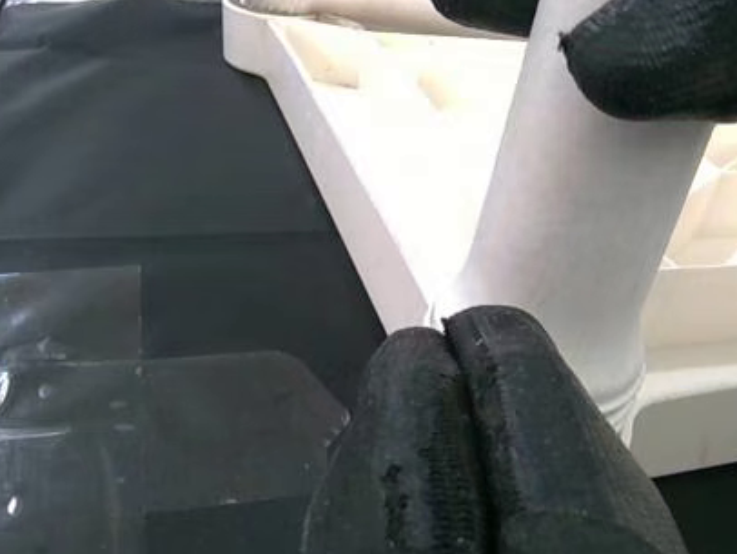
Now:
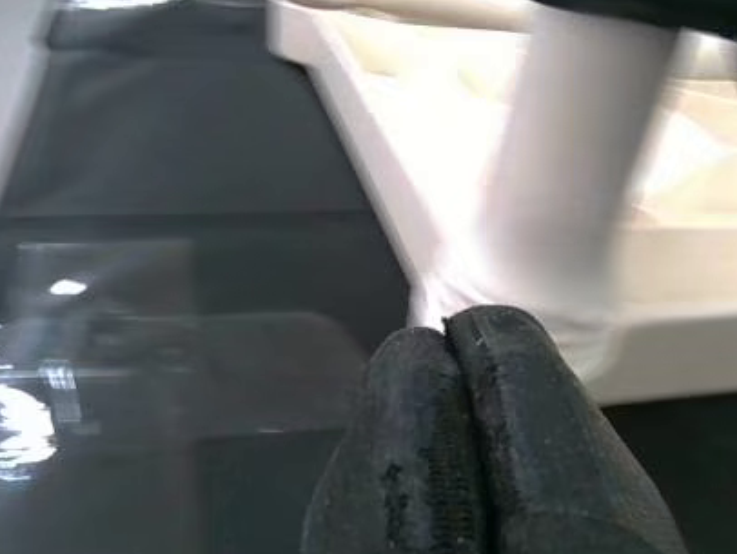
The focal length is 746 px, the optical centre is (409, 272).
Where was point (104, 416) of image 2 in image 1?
[36, 489]
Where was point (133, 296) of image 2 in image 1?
[74, 338]
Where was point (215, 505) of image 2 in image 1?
out of view
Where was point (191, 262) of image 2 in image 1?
[141, 294]
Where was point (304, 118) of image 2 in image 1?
[267, 126]
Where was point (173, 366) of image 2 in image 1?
[118, 422]
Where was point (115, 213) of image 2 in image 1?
[56, 237]
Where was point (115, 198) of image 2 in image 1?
[56, 220]
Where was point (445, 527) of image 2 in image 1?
on the gripper
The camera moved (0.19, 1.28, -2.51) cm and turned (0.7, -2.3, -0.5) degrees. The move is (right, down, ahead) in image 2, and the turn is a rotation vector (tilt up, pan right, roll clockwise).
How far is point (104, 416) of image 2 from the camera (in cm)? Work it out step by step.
Same point in image 1: (36, 489)
Lens distortion: small
Without the rotation = (36, 489) rotated by (-0.7, 2.3, 0.5) degrees = (70, 492)
Shift in y = 492 - 416 = 76 px
Pixels from centre = 492 - 272 = 220 px
Depth = (focal length * move down - pixels from centre * move ahead) / shift = (746 * 1.28 - 220 * (-2.51)) / 76 = (954.88 - (-552.2)) / 76 = 1507.08 / 76 = 19.8 cm
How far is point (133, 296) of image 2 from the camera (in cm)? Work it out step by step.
Same point in image 1: (74, 338)
Lens distortion: small
Without the rotation = (74, 338) rotated by (-0.7, 2.3, 0.5) degrees = (108, 343)
Shift in y = 343 - 296 = 47 px
Pixels from centre = 343 - 272 = 71 px
Depth = (focal length * move down - pixels from centre * move ahead) / shift = (746 * 1.28 - 71 * (-2.51)) / 47 = (954.88 - (-178.21)) / 47 = 1133.09 / 47 = 24.1 cm
